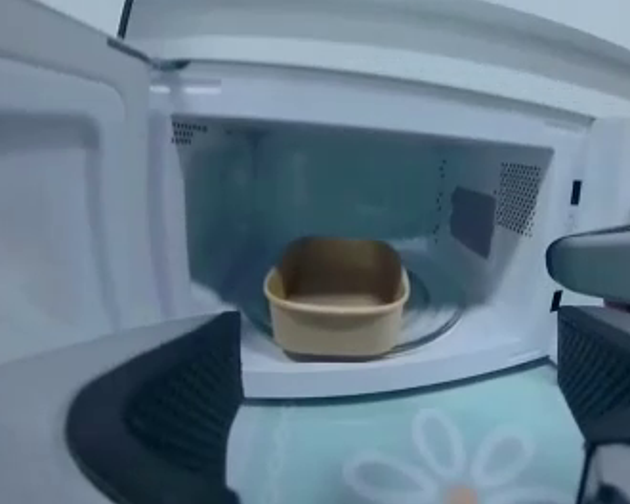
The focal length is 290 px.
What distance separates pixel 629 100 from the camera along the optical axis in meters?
0.647

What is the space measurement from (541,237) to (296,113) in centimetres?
22.3

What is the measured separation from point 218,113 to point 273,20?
3.142 ft

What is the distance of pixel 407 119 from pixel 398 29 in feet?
2.991

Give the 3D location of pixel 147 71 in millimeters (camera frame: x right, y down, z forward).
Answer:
(-102, -93, 142)

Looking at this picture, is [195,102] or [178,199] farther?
[178,199]

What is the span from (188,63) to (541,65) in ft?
3.944

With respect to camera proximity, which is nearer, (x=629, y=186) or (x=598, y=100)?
(x=629, y=186)

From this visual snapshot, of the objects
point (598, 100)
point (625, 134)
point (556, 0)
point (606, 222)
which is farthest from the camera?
point (598, 100)

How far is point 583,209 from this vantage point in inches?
6.98

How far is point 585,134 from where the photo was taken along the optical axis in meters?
0.156

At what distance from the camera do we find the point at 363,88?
15.5 centimetres

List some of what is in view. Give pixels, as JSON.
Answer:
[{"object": "tan food container", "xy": [336, 298]}]

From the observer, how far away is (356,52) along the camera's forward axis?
81.0 cm

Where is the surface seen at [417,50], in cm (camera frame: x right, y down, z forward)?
(31.6, -67.9, 77.2)

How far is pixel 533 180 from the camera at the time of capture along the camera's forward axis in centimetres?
20.1

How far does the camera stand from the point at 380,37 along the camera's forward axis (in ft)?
2.551

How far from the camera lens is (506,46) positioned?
70.0 cm
